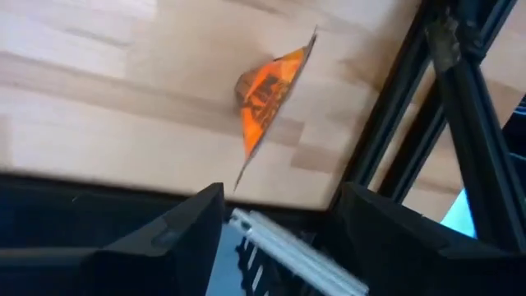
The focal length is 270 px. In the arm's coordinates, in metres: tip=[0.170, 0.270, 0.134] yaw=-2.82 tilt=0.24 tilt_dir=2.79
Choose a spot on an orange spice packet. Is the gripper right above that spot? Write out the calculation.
Orange spice packet: pixel (265, 83)
Going straight down, the gripper lands at: (257, 122)
Offset right in the picture ≈ 0.011 m
Offset up in the picture ≈ 0.016 m
Picture right, in the arm's axes = (cos(yaw), sin(yaw)) = (cos(-2.82), sin(-2.82)) = (-0.949, -0.316)
Picture up, in the arm's axes = (-sin(yaw), cos(yaw)) = (0.316, -0.949)
Move = offset right × picture right + offset up × picture up = 0.011 × (-0.949, -0.316) + 0.016 × (0.316, -0.949) = (-0.005, -0.019) m
New position = tip + move = (0.170, 0.270) + (-0.005, -0.019) = (0.165, 0.251) m
Distance to move = √((-0.005)² + (-0.019)²) = 0.01965 m
Lined up (within 0.02 m)? 0.01965 < 0.02, so yes
